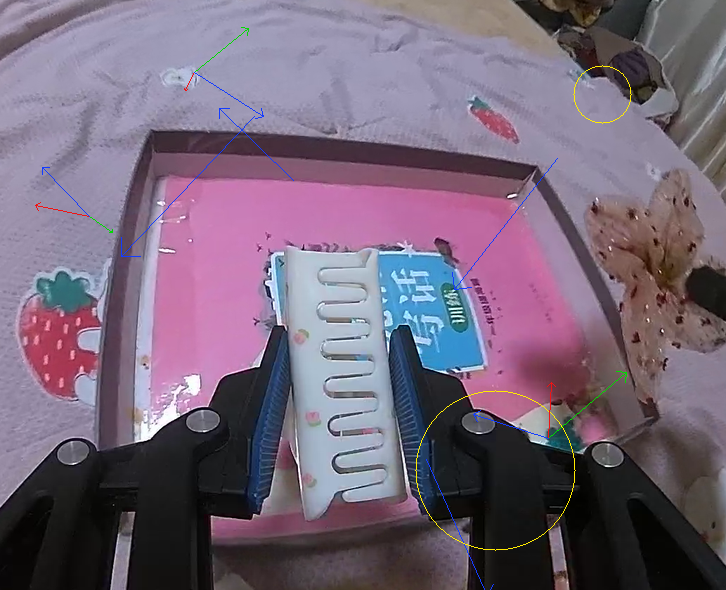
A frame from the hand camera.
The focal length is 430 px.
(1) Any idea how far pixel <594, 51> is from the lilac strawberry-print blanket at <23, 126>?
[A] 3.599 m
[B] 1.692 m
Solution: [B]
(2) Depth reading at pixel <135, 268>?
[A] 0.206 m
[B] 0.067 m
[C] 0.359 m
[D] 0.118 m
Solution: [A]
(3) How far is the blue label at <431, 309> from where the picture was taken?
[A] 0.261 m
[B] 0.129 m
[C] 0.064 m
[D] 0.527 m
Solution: [A]
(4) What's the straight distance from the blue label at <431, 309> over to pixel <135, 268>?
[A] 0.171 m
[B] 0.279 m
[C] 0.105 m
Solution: [A]
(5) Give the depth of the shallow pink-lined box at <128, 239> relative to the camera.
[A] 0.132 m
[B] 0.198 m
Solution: [B]
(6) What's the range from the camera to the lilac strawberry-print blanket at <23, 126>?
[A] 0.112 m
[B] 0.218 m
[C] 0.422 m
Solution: [B]
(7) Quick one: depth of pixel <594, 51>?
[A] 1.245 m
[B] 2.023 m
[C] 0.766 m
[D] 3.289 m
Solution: [A]
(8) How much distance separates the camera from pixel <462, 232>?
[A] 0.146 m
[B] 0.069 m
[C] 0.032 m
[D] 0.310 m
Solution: [D]
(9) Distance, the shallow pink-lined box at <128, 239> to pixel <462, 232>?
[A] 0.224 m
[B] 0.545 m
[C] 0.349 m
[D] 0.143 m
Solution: [A]
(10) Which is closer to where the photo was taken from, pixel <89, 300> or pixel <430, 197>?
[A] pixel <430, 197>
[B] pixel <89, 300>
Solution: [B]
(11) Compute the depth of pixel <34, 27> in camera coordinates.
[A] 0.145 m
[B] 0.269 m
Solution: [B]
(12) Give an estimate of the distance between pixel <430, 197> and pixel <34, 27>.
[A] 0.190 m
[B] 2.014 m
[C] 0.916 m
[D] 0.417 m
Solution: [D]
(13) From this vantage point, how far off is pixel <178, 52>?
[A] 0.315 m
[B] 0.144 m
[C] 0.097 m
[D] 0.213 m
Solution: [A]
